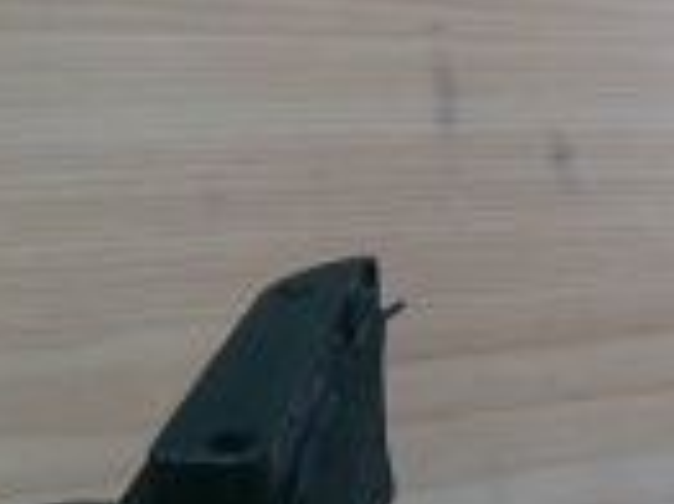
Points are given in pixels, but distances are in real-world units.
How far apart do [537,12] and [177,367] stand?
108mm

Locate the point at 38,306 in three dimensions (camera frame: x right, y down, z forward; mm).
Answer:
(-47, 9, 191)

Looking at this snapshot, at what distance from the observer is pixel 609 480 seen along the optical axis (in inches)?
6.49

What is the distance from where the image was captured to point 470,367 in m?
0.179

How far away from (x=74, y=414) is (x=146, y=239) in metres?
0.035

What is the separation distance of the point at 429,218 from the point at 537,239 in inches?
0.77

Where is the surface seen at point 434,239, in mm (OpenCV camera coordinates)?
(18, -2, 196)

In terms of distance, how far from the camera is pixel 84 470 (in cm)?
17.1

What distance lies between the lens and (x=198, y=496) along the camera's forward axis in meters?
0.073

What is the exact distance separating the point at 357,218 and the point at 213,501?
12.9 cm

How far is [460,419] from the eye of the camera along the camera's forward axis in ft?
0.568

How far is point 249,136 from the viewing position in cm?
21.3

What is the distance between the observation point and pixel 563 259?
0.191 meters

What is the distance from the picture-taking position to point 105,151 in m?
0.211

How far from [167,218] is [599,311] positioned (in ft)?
0.249

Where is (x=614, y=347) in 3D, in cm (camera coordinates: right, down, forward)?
(4.6, 1.6, 18.0)

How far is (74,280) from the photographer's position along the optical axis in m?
0.193

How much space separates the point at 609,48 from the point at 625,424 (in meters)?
0.088
